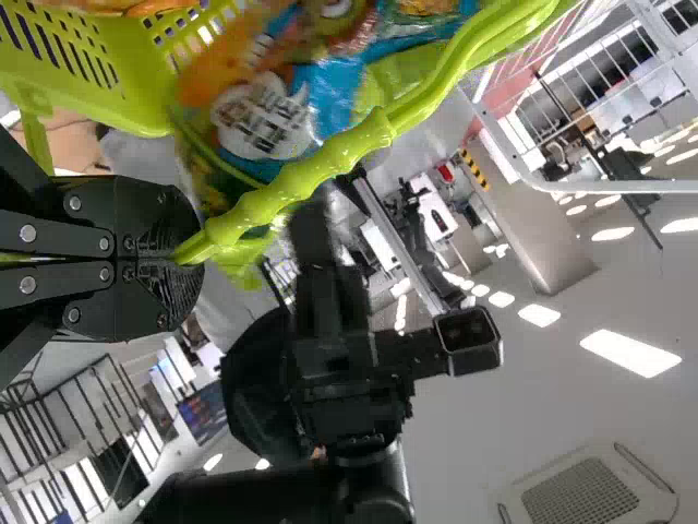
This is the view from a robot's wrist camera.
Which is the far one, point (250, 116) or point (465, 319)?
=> Point (465, 319)
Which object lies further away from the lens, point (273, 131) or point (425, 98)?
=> Point (273, 131)
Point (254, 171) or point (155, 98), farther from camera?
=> Point (155, 98)
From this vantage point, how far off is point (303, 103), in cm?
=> About 21.7 centimeters
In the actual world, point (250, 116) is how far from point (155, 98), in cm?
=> About 16.9 centimeters
